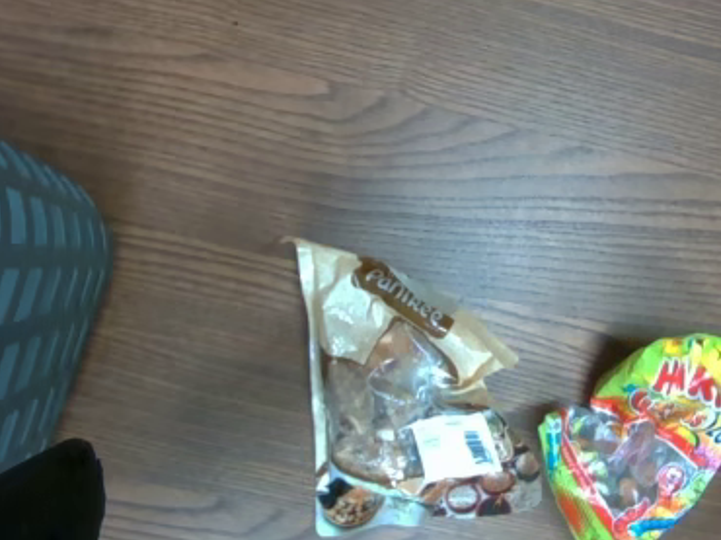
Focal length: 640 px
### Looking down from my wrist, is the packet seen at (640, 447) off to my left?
Nope

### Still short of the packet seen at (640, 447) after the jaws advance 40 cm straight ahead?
Nope

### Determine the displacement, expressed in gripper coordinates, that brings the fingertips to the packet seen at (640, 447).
Right 13.4 cm, down 21.4 cm, forward 23.5 cm

